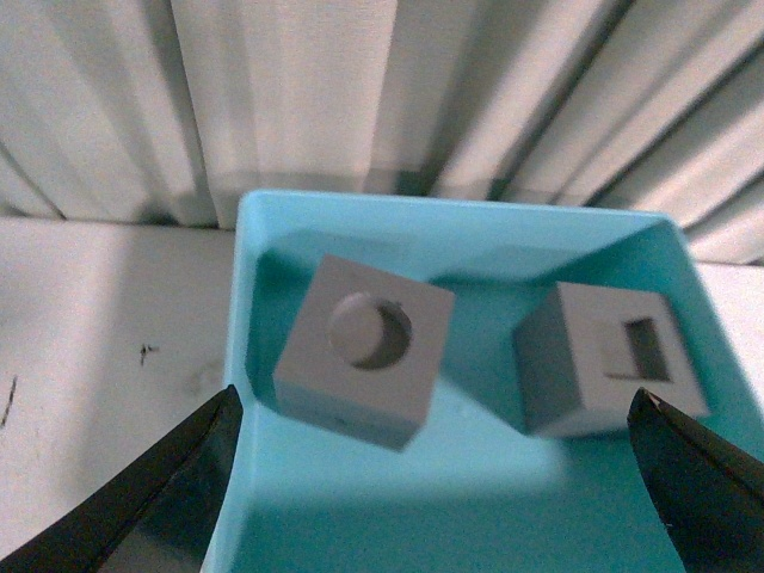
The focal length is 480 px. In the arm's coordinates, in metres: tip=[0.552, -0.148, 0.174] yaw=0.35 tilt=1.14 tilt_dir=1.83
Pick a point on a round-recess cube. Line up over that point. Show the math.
Round-recess cube: at (367, 349)
Spot straight below the gripper: (311, 544)
Gap right in the image ≈ 0.017 m
Gap up in the image ≈ 0.096 m
Image right, in the arm's axes = (cos(yaw), sin(yaw)) = (cos(0.35), sin(0.35)) = (0.939, 0.343)
Image up, in the arm's axes = (-sin(yaw), cos(yaw)) = (-0.343, 0.939)
Move = gap right × image right + gap up × image up = 0.017 × (0.939, 0.343) + 0.096 × (-0.343, 0.939) = (-0.017, 0.096) m
New position = tip + move = (0.552, -0.148) + (-0.017, 0.096) = (0.535, -0.052) m
Distance to move = √((-0.017)² + 0.096²) = 0.097 m
Lined up before moving (within 0.02 m)? 0.097 ≥ 0.02, so no
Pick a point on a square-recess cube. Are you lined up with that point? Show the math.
Square-recess cube: at (609, 359)
Spot straight below the gripper: (311, 544)
Gap right in the image ≈ 0.181 m
Gap up in the image ≈ 0.106 m
Image right, in the arm's axes = (cos(yaw), sin(yaw)) = (cos(0.35), sin(0.35)) = (0.939, 0.343)
Image up, in the arm's axes = (-sin(yaw), cos(yaw)) = (-0.343, 0.939)
Move = gap right × image right + gap up × image up = 0.181 × (0.939, 0.343) + 0.106 × (-0.343, 0.939) = (0.134, 0.162) m
New position = tip + move = (0.552, -0.148) + (0.134, 0.162) = (0.686, 0.014) m
Distance to move = √(0.134² + 0.162²) = 0.210 m
Lined up (within 0.02 m)? 0.210 ≥ 0.02, so no
